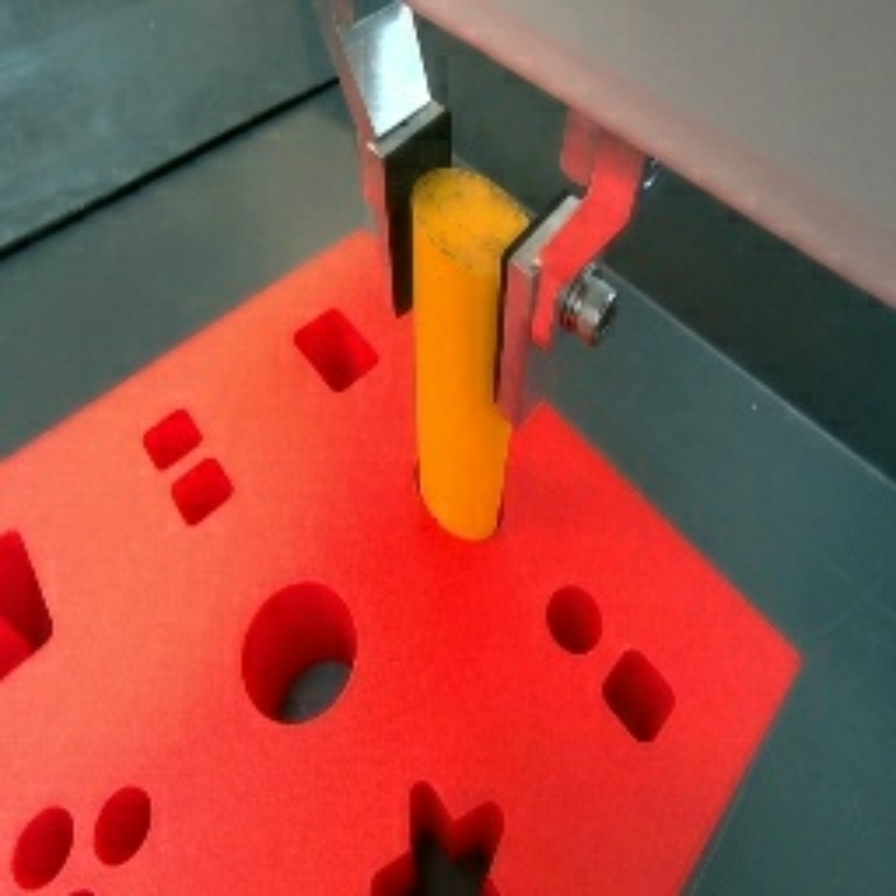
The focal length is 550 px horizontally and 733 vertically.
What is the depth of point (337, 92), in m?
0.44
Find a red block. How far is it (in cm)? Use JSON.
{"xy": [575, 698], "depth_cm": 16.4}
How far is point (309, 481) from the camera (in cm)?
19.9
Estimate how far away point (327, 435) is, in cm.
21.0
